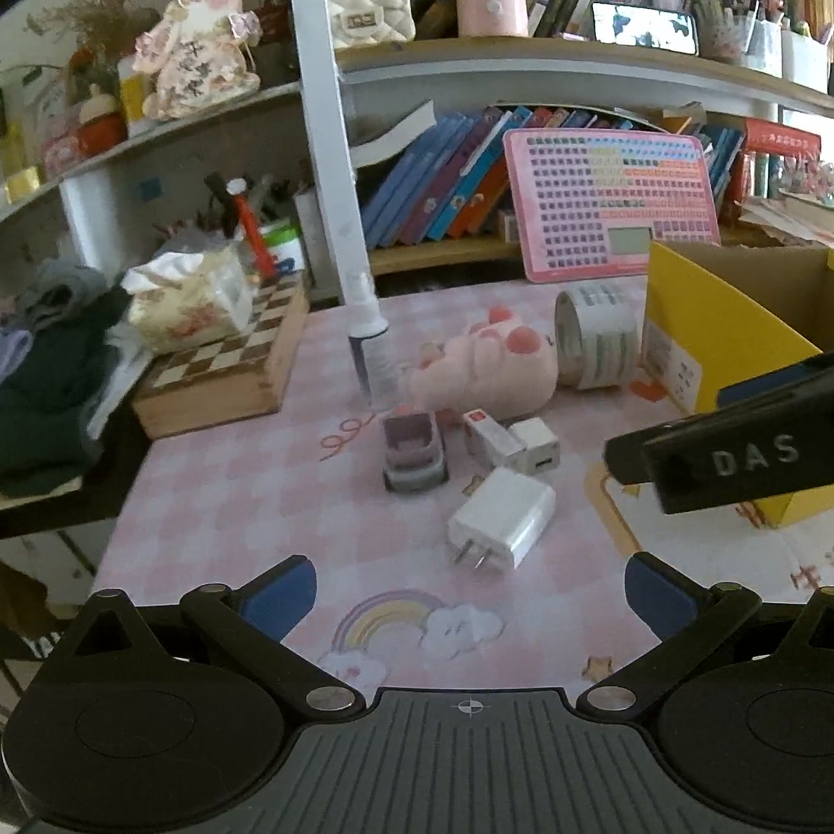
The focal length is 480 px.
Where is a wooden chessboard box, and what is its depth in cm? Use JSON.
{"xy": [237, 378], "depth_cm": 37.7}
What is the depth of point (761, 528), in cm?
26.3
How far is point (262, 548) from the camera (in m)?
0.284
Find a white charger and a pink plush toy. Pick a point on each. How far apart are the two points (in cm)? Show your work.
White charger: at (501, 522), depth ≈ 25.7 cm
Pink plush toy: at (501, 369), depth ≈ 32.8 cm
Difference across the image ≈ 9.4 cm
Depth difference = 32.8 - 25.7 = 7.1 cm
Straight-line distance = sqrt(difference across the image^2 + depth difference^2) = sqrt(9.4^2 + 7.1^2) = 11.8 cm
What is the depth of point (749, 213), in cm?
61.5
